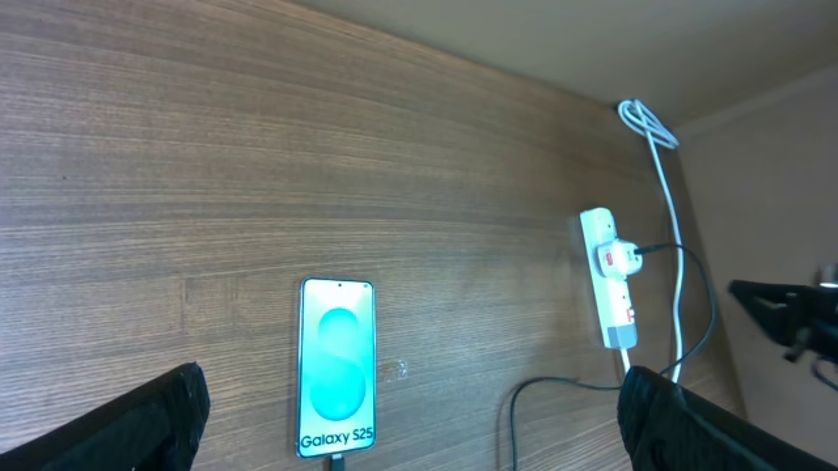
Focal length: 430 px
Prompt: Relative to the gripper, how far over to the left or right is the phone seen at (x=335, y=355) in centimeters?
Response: left 7.3

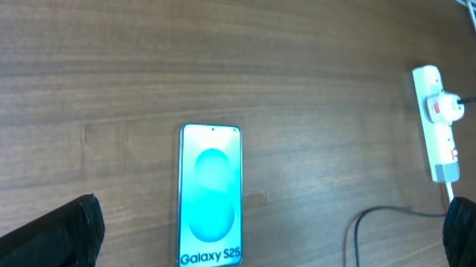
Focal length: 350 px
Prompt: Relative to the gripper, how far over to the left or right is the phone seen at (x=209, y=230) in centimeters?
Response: left 7.0

